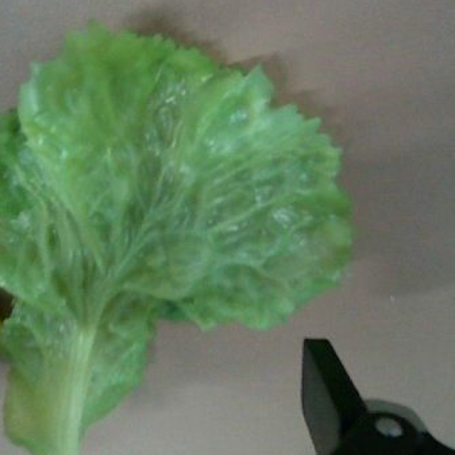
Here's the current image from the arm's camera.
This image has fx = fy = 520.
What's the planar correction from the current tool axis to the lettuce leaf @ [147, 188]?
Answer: Left 0.1cm / up 5.3cm.
